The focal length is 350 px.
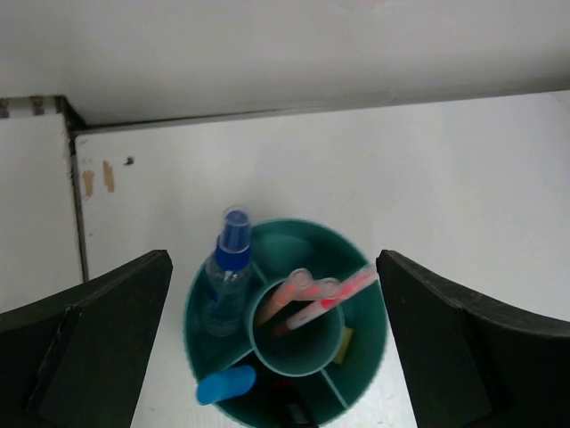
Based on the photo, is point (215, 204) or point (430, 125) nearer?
point (215, 204)

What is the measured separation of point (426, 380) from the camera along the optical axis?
10.1 cm

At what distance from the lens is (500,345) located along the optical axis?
0.215ft

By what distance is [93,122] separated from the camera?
384 millimetres

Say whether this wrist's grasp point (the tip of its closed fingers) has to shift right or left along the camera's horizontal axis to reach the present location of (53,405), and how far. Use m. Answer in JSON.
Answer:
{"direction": "left", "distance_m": 0.046}

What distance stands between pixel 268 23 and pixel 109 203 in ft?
0.71

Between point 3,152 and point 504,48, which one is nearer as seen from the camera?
point 3,152

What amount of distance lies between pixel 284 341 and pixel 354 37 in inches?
11.03

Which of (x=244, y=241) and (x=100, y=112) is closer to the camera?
(x=244, y=241)

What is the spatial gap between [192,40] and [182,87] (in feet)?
0.23

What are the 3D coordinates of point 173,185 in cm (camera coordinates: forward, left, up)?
(34.4, 11.3, 3.4)

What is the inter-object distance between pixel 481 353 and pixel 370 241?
301 mm

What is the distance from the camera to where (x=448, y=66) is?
1.320 ft

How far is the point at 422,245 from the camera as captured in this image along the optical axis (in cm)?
38.0

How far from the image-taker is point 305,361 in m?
0.23

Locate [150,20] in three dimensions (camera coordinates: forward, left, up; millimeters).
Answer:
(264, 104, 151)

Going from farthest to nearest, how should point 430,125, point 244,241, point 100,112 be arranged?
point 430,125
point 100,112
point 244,241

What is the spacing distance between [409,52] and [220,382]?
357 millimetres

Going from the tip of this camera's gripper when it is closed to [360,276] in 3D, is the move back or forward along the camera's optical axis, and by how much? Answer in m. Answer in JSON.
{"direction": "forward", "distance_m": 0.050}

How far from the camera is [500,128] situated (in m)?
0.43

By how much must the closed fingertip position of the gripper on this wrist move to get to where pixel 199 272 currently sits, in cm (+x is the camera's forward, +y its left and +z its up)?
(9.3, 5.5, -2.1)

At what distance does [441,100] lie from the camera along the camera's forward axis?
446 mm

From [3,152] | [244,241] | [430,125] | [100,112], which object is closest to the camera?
[244,241]

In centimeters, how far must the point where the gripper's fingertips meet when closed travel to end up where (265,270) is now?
17.9

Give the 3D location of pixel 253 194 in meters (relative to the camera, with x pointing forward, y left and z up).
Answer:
(0.357, 0.035, 0.025)

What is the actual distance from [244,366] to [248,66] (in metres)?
0.27

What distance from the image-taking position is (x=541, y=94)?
452 mm
